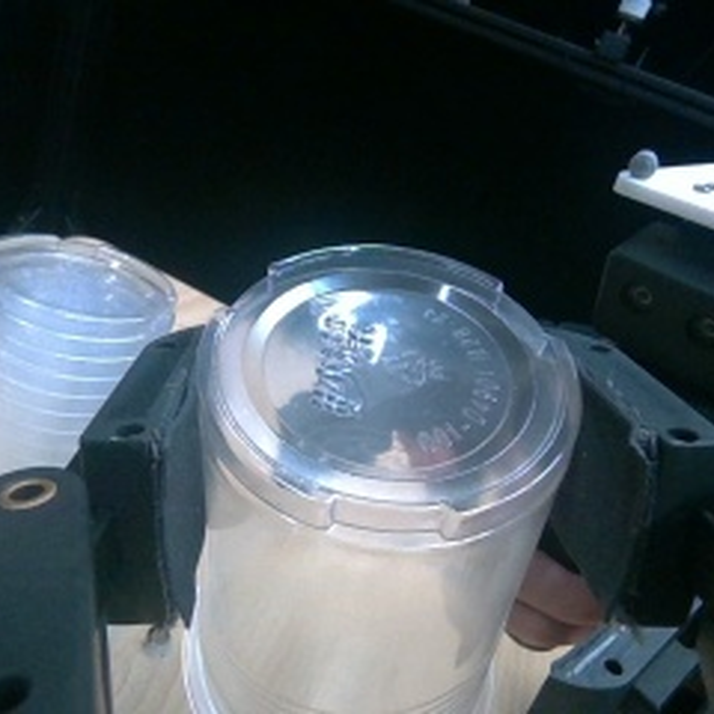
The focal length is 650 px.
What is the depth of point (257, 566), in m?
0.08
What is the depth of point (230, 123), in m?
1.20
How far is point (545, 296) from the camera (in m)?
1.05
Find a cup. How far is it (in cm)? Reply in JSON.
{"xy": [388, 382], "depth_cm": 8.6}
